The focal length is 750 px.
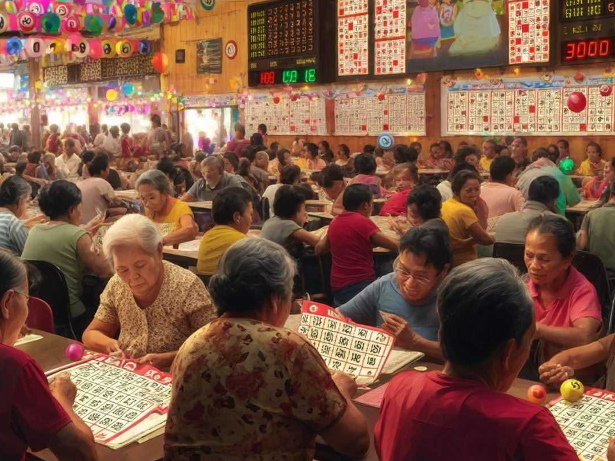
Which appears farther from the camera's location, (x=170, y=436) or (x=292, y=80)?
(x=292, y=80)

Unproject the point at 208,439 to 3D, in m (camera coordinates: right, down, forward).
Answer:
(-0.24, 0.51, 1.85)

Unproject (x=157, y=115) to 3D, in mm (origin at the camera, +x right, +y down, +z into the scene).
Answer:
(-3219, -2467, 16112)

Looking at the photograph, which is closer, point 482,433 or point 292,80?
point 482,433

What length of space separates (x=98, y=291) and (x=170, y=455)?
2.94m

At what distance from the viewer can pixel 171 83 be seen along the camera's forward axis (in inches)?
646

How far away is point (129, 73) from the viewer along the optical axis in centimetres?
1877

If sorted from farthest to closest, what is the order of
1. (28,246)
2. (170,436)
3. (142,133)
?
1. (142,133)
2. (28,246)
3. (170,436)

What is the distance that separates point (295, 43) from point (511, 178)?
273 inches

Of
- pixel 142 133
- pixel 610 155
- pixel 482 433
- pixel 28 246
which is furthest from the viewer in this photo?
pixel 142 133

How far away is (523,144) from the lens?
948 cm

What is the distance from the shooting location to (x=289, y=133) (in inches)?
531

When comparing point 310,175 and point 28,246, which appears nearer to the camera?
point 28,246

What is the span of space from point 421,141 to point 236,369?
32.1 feet

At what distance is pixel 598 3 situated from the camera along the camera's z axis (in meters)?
8.57

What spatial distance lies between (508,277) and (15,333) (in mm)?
1375

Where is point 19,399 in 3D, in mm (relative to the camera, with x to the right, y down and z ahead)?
(-735, 429, 1934)

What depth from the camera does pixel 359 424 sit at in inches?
75.9

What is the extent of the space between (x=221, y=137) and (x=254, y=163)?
5.89 meters

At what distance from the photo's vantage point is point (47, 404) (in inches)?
77.3

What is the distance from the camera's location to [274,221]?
5295 millimetres

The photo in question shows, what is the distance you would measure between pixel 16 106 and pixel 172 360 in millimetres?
25521

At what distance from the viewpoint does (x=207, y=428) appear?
1.84 meters
